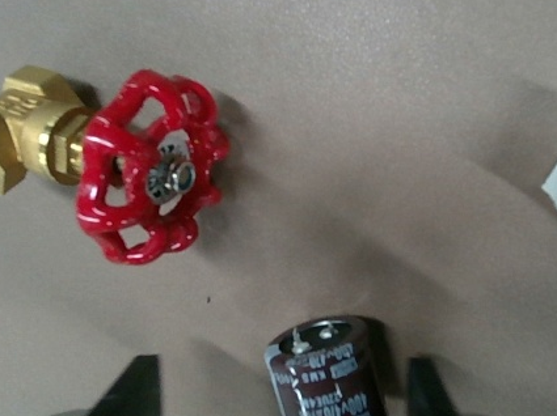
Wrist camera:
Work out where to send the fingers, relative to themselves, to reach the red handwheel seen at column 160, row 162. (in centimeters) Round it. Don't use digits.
Left three centimetres, up seven centimetres, back three centimetres.
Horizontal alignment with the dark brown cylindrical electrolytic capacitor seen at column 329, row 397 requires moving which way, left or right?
Right.
